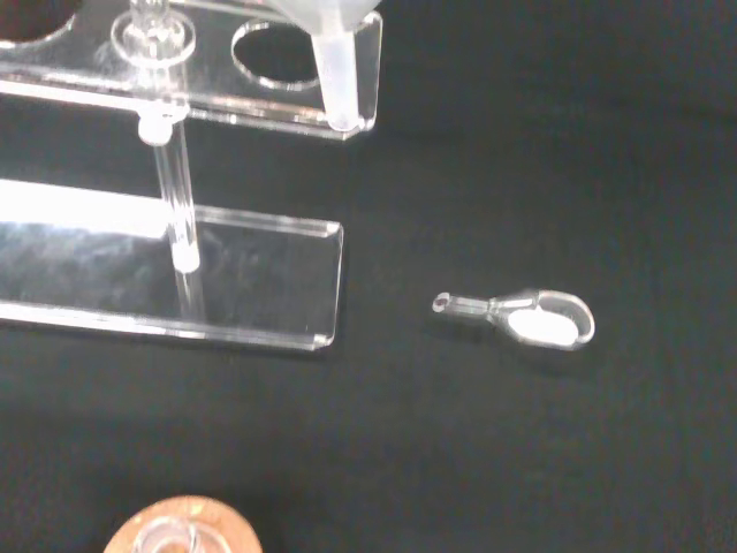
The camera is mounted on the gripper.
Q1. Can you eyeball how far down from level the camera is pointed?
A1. 56°.

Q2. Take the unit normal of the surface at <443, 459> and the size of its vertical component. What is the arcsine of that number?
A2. 90°.

